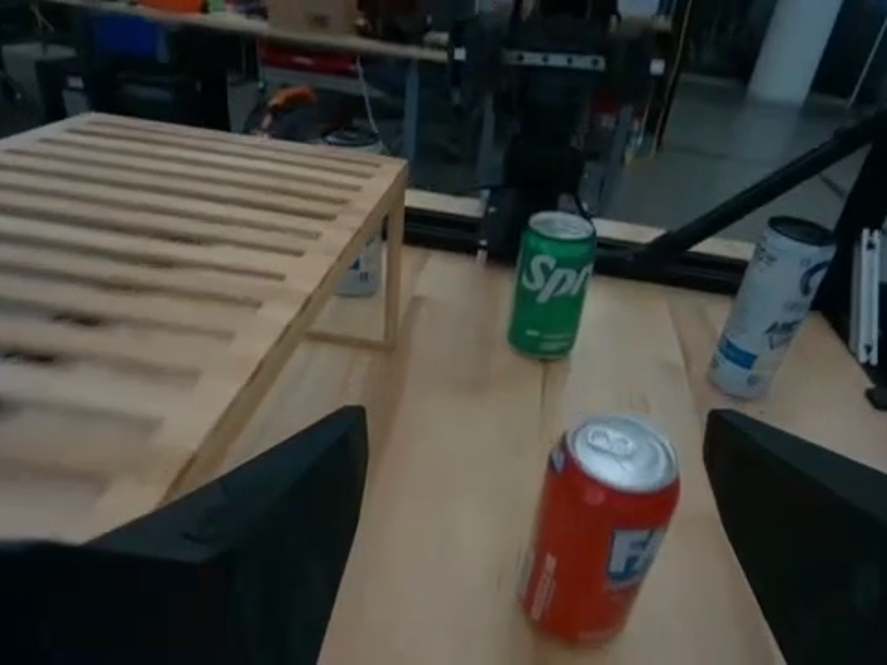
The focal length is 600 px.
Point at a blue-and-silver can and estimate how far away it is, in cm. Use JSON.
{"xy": [795, 250], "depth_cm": 47.0}
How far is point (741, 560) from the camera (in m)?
0.10
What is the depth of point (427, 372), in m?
0.52
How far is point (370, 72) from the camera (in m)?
3.54
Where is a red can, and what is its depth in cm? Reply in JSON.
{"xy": [610, 486], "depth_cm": 26.4}
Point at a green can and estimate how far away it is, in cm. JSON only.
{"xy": [557, 252], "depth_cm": 49.2}
